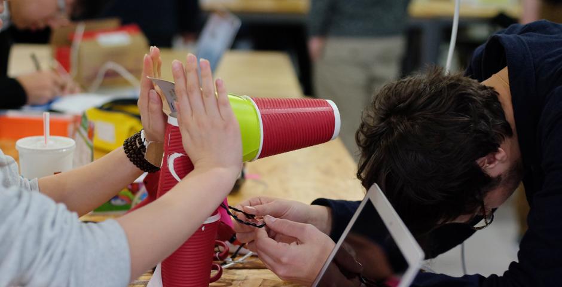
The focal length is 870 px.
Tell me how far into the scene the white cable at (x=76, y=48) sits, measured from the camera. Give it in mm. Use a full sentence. The range from the camera to the white cable at (x=76, y=48) is 2228 millimetres.
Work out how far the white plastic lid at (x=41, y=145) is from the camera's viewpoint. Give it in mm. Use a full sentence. In camera coordinates, the white plastic lid at (x=41, y=145) has a depth of 1492 millimetres.
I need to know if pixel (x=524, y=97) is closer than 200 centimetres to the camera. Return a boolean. true
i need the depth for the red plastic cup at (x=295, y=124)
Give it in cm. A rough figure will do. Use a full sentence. The z-distance from the camera to the red plastic cup at (x=295, y=124) is 123 centimetres.
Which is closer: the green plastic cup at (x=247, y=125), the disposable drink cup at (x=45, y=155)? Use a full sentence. Measured from the camera, the closer of the green plastic cup at (x=247, y=125) and the disposable drink cup at (x=45, y=155) is the green plastic cup.
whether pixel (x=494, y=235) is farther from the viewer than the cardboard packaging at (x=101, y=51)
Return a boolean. true
